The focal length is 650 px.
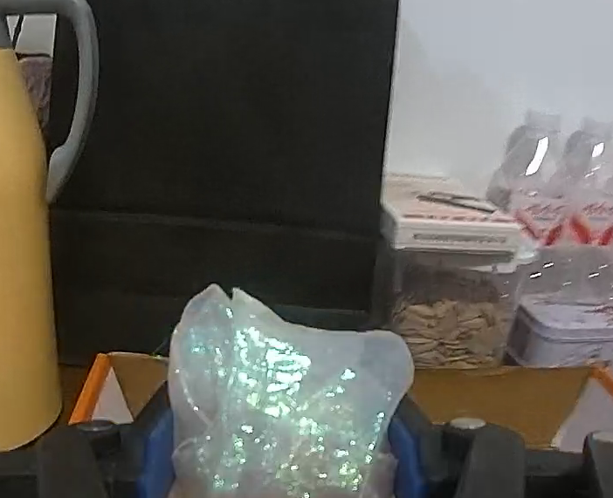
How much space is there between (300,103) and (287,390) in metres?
0.357

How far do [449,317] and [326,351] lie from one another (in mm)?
380

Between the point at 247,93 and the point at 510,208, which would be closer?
the point at 247,93

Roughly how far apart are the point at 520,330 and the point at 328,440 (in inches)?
18.10

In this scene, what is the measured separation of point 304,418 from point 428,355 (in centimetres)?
39.9

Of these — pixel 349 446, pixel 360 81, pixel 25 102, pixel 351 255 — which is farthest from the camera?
pixel 351 255

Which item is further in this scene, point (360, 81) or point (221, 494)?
point (360, 81)

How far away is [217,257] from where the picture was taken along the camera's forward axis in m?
0.490

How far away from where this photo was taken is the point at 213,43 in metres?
0.450

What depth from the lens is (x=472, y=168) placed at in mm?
603

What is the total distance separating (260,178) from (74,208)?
0.144 m

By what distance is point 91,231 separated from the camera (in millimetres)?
477

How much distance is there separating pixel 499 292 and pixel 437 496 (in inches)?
16.42

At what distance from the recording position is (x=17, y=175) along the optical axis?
34.8 centimetres

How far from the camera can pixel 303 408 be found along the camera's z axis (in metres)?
0.127

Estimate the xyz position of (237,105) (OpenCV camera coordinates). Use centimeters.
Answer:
(-4.9, -10.3, 46.2)

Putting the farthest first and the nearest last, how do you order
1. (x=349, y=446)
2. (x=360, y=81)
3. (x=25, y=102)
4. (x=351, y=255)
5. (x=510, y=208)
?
(x=510, y=208), (x=351, y=255), (x=360, y=81), (x=25, y=102), (x=349, y=446)

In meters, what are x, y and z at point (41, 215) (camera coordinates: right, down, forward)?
(-0.162, -0.020, 0.376)

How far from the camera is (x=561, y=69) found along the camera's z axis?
57.8 centimetres

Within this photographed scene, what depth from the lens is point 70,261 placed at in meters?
0.482

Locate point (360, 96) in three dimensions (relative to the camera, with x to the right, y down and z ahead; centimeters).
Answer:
(3.9, -10.9, 45.6)

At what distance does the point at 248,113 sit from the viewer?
0.463 meters

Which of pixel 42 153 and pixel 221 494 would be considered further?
pixel 42 153
